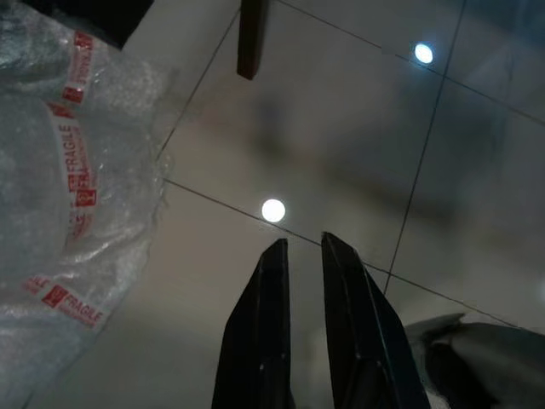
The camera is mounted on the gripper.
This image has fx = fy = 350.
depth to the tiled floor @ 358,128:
86.1 cm
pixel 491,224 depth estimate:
85.6 cm
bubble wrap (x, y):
60,188
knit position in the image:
no knit in this image
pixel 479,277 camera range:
82.8 cm
